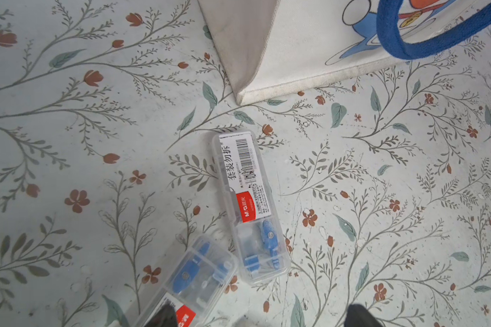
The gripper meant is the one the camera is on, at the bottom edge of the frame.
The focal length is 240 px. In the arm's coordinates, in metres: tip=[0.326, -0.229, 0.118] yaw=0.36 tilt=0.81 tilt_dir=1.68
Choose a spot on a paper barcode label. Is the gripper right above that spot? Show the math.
Paper barcode label: at (238, 150)
Where the gripper would land: (234, 287)
Error right in the image: about -0.002 m
Error up in the image: about 0.108 m
Image right, in the arm's axes = (cos(yaw), sin(yaw)) = (cos(0.36), sin(0.36)) = (0.936, 0.352)
Image up, in the arm's axes = (-sin(yaw), cos(yaw)) = (-0.352, 0.936)
Move = error right * image right + error up * image up = -0.002 * (0.936, 0.352) + 0.108 * (-0.352, 0.936) = (-0.040, 0.100) m
Goal = tip + move = (0.326, -0.229) + (-0.040, 0.100) = (0.286, -0.129) m
Distance to move = sqrt((-0.040)^2 + 0.100^2) = 0.108 m
Lined up (within 0.02 m)? 0.108 >= 0.02, so no
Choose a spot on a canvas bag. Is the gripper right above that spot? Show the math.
Canvas bag: at (300, 26)
Where the gripper would land: (234, 287)
Error right in the image: about 0.032 m
Error up in the image: about 0.176 m
Image right, in the arm's axes = (cos(yaw), sin(yaw)) = (cos(0.36), sin(0.36)) = (0.936, 0.352)
Image up, in the arm's axes = (-sin(yaw), cos(yaw)) = (-0.352, 0.936)
Move = error right * image right + error up * image up = 0.032 * (0.936, 0.352) + 0.176 * (-0.352, 0.936) = (-0.032, 0.176) m
Goal = tip + move = (0.326, -0.229) + (-0.032, 0.176) = (0.294, -0.053) m
Distance to move = sqrt((-0.032)^2 + 0.176^2) = 0.179 m
Lined up (within 0.02 m)? 0.179 >= 0.02, so no
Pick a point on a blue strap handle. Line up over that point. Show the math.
Blue strap handle: at (396, 50)
Where the gripper would land: (234, 287)
Error right in the image: about 0.114 m
Error up in the image: about 0.173 m
Image right, in the arm's axes = (cos(yaw), sin(yaw)) = (cos(0.36), sin(0.36)) = (0.936, 0.352)
Image up, in the arm's axes = (-sin(yaw), cos(yaw)) = (-0.352, 0.936)
Move = error right * image right + error up * image up = 0.114 * (0.936, 0.352) + 0.173 * (-0.352, 0.936) = (0.046, 0.202) m
Goal = tip + move = (0.326, -0.229) + (0.046, 0.202) = (0.372, -0.027) m
Distance to move = sqrt(0.046^2 + 0.202^2) = 0.207 m
Lined up already (within 0.02 m)? 0.207 >= 0.02, so no
